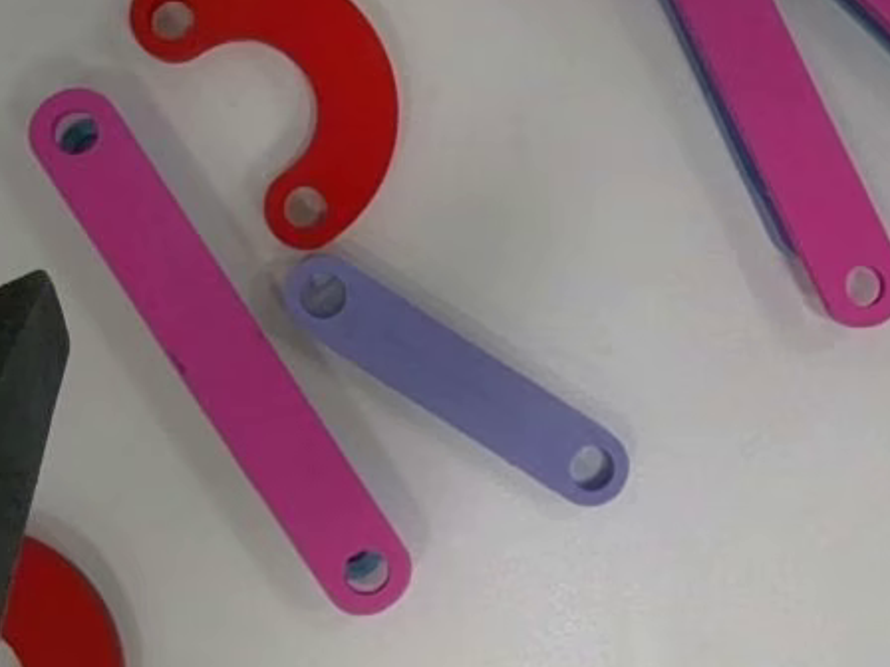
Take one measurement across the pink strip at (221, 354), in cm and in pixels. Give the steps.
Physical size ≈ 13.1 cm
Edge pixels: (51, 96), (386, 603)
Size in the image = √((386 − 51)² + (603 − 96)²) = 608 px
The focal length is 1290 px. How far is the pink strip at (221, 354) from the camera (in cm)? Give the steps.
Distance from the camera = focal length × physical size ÷ size in the image = 1290 × 13.1 ÷ 608 = 27.8 cm
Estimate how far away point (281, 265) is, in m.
0.288
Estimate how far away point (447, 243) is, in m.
0.291
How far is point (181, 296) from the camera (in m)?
0.276
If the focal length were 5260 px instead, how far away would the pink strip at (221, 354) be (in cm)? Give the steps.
Distance from the camera = focal length × physical size ÷ size in the image = 5260 × 13.1 ÷ 608 = 113.3 cm
